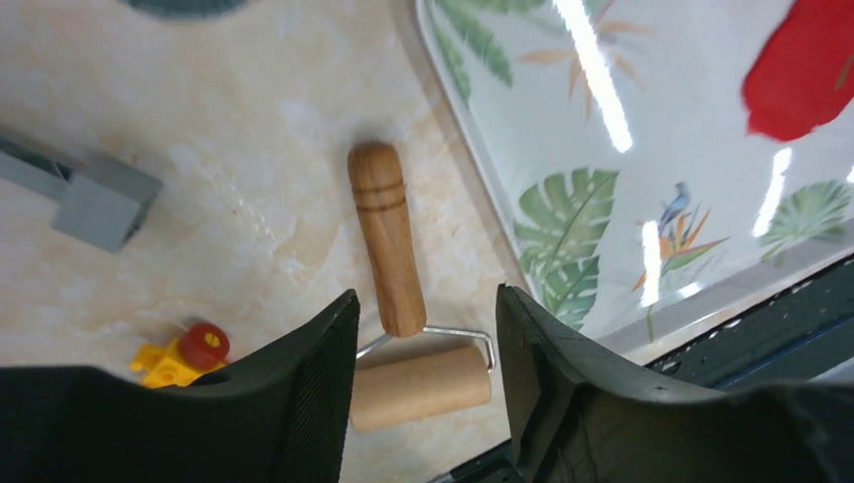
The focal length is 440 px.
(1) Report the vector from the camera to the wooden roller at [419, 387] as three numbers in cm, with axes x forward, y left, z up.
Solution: (28.6, 1.0, -9.6)
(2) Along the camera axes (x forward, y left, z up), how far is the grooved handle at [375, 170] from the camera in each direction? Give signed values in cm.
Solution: (22.1, 3.0, 3.6)
